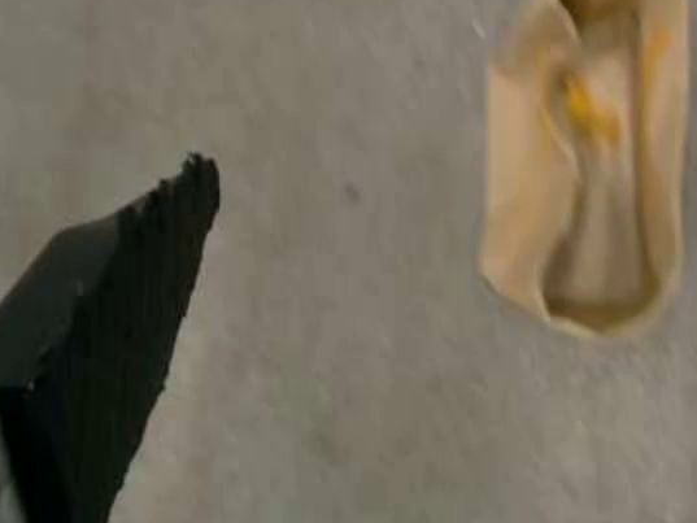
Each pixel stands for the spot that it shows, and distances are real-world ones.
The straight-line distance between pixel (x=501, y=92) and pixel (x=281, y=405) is 7.6 in.
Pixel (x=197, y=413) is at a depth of 16.5 in.
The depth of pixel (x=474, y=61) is 14.9 in.
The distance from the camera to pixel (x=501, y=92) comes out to 13.7 in.
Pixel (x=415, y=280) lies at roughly 14.8 in from the camera.
